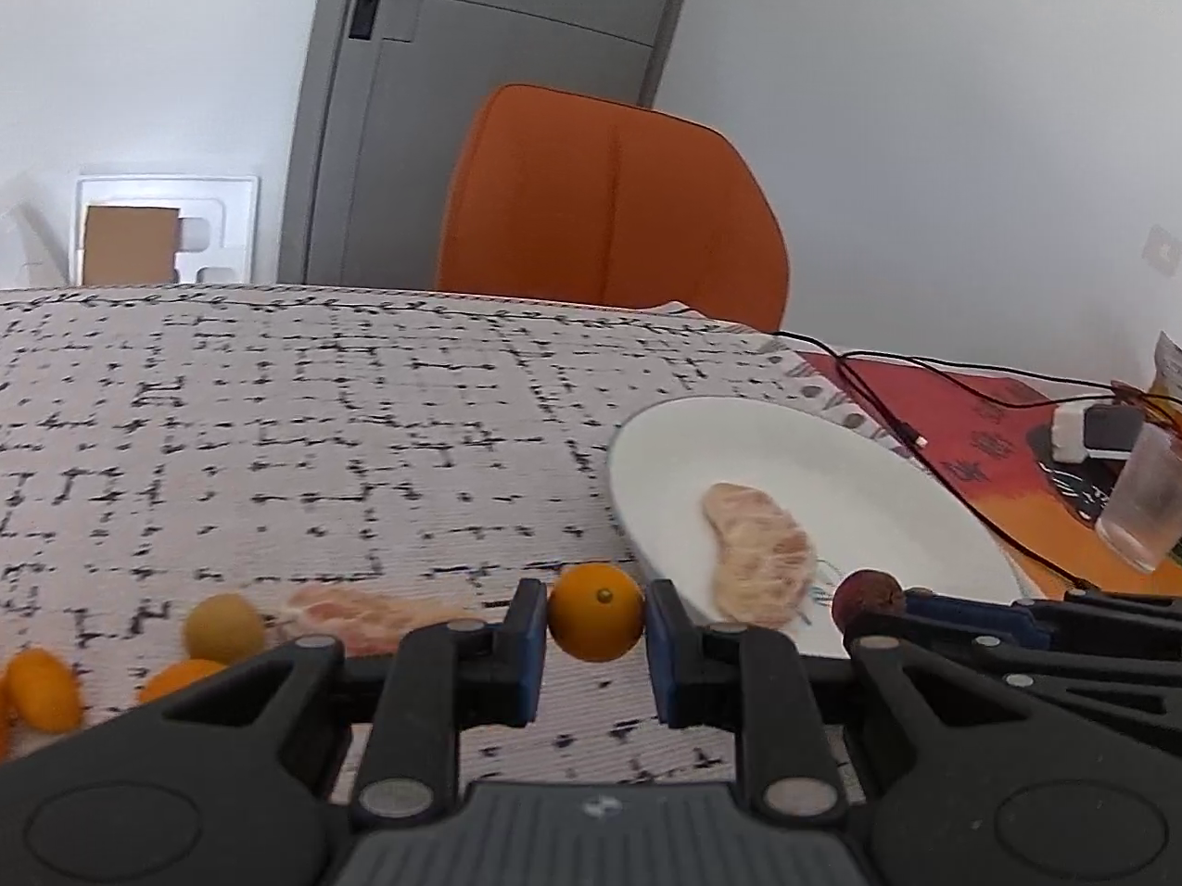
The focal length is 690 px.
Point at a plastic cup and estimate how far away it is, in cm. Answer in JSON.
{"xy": [1158, 495], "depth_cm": 40.3}
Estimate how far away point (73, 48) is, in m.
1.004
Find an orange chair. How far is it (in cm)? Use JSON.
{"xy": [611, 208], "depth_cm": 80.7}
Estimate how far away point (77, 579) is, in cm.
18.3
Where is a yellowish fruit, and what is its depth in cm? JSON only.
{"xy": [225, 626], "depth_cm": 17.7}
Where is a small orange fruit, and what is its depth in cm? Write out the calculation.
Location: (596, 623)
Endpoints: (596, 563), (596, 662)
Size in the image = 662 - 563 = 99 px
Physical size ~ 2.2 cm
Distance = focal length * physical size / size in the image = 690 * 2.2 / 99 = 15.3 cm
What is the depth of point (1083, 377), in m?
0.754
